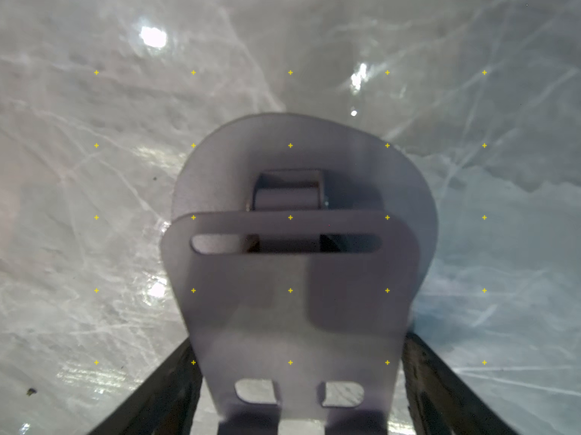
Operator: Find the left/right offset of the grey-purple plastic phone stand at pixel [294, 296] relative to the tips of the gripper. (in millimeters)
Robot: 3 millimeters left
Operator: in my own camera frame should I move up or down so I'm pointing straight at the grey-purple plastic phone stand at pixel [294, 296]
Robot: Up
